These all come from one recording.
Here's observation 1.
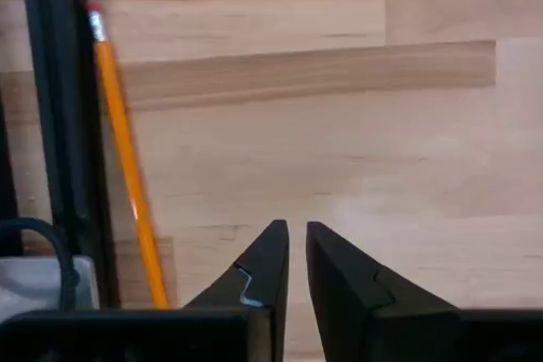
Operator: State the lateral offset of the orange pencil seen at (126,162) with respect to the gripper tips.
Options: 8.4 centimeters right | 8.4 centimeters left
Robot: 8.4 centimeters left
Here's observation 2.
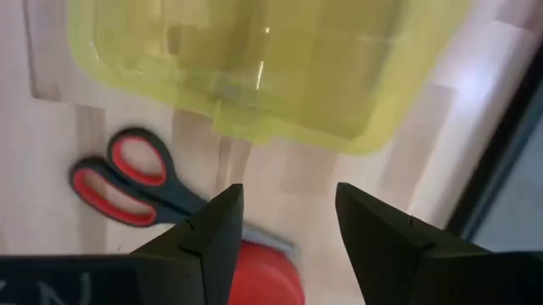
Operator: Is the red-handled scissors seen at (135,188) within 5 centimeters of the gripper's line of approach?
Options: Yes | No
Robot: No
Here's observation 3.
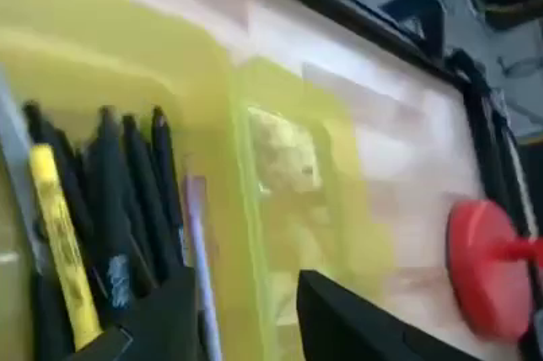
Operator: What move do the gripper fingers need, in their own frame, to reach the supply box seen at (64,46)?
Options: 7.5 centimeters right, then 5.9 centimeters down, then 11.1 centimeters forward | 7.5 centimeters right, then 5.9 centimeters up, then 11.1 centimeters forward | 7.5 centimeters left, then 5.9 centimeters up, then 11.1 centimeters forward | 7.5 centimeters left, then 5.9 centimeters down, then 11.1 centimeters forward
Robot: 7.5 centimeters left, then 5.9 centimeters up, then 11.1 centimeters forward
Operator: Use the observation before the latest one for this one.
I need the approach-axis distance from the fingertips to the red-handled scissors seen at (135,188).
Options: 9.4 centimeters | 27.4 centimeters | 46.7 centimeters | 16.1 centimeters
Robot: 9.4 centimeters
